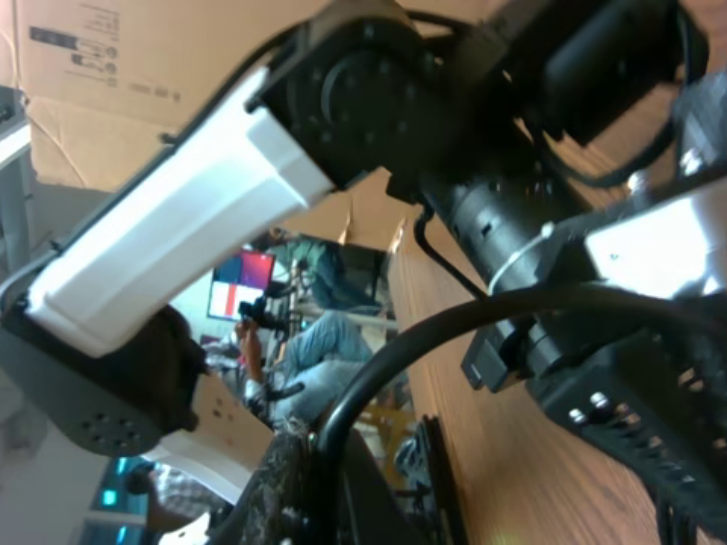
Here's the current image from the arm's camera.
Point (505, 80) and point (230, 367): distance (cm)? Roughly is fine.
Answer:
228
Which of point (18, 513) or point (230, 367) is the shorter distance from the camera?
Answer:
point (230, 367)
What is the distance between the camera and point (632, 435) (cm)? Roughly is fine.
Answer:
18
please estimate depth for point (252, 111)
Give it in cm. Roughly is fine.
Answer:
20
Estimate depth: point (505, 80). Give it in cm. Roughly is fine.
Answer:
21
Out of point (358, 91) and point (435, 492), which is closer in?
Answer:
point (358, 91)
